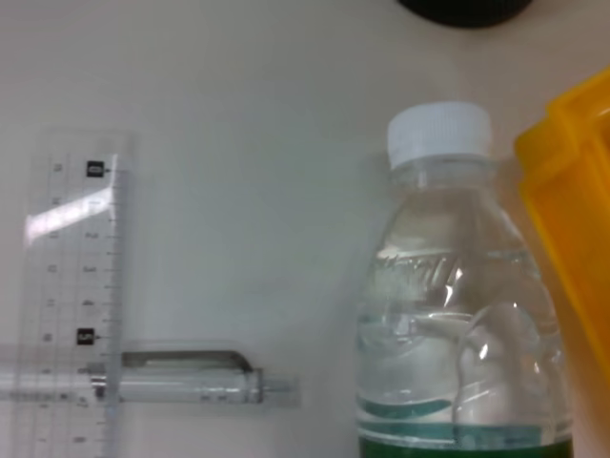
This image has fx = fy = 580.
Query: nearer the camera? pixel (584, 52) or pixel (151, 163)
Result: pixel (151, 163)
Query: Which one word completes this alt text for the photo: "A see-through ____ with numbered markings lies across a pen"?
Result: Ruler
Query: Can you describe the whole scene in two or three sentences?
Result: A clear plastic bottle with a white cap and a green band lies on the right of a pale grey surface, next to a yellow-orange plastic object. On the left, a transparent ruler crosses over a pen with a clip. Part of a dark rounded object shows at the top edge.
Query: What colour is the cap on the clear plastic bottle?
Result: It is white
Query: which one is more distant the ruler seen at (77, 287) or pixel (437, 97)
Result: pixel (437, 97)
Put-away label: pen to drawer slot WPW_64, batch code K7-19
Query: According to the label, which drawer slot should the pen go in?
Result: The pen should go in drawer slot WPW_64.
